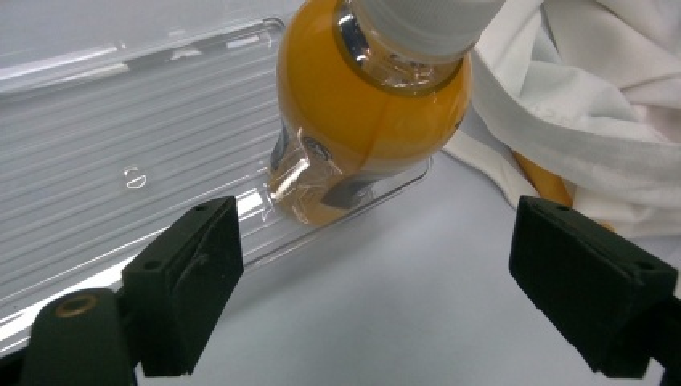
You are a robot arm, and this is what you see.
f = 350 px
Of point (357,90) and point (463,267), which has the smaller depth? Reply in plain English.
Between point (357,90) and point (463,267), the lens is nearest to point (357,90).
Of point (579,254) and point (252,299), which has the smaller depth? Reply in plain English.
Between point (579,254) and point (252,299), the lens is nearest to point (579,254).
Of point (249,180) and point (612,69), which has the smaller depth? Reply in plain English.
Between point (249,180) and point (612,69), the lens is nearest to point (249,180).
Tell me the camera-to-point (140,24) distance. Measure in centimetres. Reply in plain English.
Relative to the camera, point (140,24) sits at a depth of 22.3 centimetres.
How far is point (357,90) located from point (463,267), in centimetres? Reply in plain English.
Between point (357,90) and point (463,267), the distance is 18.5 centimetres.
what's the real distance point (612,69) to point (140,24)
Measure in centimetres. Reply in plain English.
distance from point (612,69) to point (140,24) is roughly 33.8 centimetres
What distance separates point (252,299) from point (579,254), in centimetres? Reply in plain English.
From point (252,299) to point (579,254) it is 16.8 centimetres.
